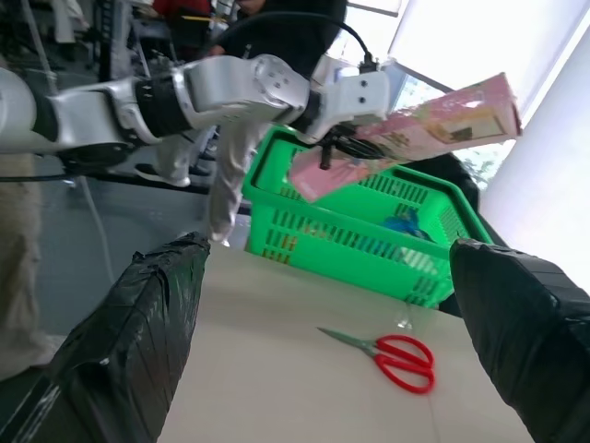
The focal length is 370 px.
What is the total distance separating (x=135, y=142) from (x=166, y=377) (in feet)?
1.076

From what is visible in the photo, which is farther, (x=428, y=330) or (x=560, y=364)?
(x=428, y=330)

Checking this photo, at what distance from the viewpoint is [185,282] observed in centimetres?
8.2

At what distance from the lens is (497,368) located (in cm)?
7.7

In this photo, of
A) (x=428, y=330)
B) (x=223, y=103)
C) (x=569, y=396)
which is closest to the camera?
(x=569, y=396)

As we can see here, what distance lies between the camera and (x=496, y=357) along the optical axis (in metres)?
0.078

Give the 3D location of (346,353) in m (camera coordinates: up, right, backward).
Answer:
(-0.162, 0.067, -0.442)

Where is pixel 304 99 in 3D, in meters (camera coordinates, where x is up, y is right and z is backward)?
(0.122, 0.014, -0.365)

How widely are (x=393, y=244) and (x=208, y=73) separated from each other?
0.318 m

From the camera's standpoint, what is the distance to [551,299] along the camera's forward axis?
0.210 ft

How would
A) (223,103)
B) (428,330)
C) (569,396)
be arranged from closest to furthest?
1. (569,396)
2. (223,103)
3. (428,330)

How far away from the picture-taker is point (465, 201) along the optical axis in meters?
0.647

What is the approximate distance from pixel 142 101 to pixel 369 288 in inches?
15.49

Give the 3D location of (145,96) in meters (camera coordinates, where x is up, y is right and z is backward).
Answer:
(0.115, -0.135, -0.335)

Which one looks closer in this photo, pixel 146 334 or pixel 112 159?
pixel 146 334

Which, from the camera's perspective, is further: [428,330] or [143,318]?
[428,330]

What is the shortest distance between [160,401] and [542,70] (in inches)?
65.06

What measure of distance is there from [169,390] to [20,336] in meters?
1.063

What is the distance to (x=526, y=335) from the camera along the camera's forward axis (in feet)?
0.223

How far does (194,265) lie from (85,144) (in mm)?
302

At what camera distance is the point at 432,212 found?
0.716 meters

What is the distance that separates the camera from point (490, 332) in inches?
3.15

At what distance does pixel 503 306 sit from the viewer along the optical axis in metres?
0.075
